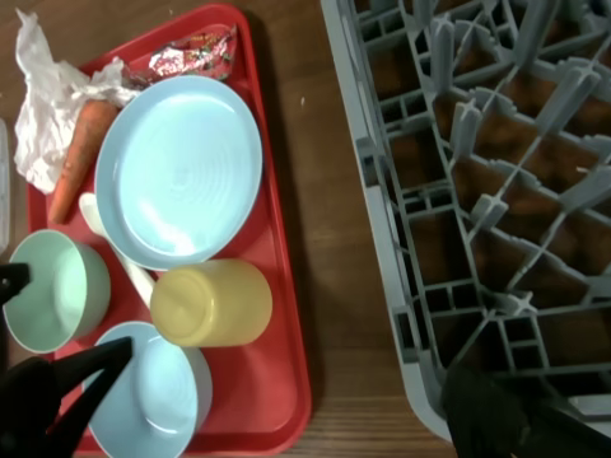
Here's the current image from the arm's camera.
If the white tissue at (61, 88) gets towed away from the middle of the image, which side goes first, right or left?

left

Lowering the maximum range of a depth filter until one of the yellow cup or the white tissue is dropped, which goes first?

the white tissue

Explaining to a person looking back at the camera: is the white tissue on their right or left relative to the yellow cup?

right

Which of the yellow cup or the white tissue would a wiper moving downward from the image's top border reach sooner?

the white tissue

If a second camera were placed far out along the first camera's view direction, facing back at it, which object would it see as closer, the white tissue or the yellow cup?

the white tissue

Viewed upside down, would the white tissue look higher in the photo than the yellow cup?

no

